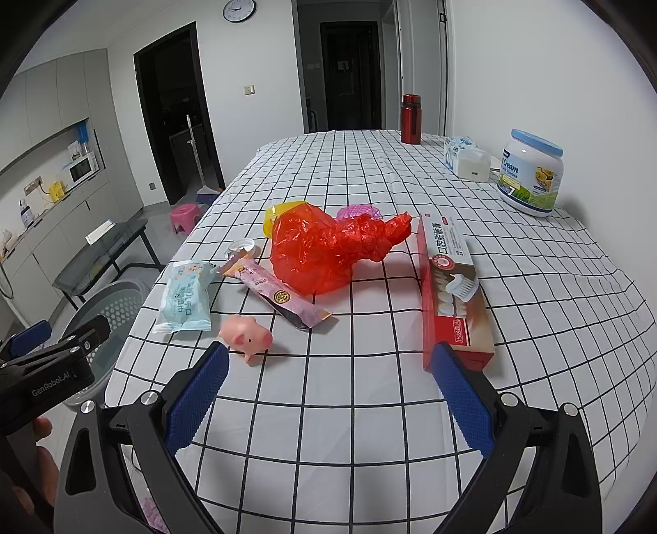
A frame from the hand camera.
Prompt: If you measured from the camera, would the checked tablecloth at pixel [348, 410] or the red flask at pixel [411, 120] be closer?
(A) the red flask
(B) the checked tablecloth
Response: B

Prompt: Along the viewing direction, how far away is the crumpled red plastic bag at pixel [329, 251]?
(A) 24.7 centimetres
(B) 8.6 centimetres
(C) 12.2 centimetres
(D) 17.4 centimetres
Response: A

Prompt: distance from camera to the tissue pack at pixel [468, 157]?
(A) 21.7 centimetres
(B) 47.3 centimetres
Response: B

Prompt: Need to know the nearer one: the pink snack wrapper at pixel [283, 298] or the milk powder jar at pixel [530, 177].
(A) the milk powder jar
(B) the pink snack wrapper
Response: B

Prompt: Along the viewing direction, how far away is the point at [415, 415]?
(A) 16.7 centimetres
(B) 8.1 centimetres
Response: A

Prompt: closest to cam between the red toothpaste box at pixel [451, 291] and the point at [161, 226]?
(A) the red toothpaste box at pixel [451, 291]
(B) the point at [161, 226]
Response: A

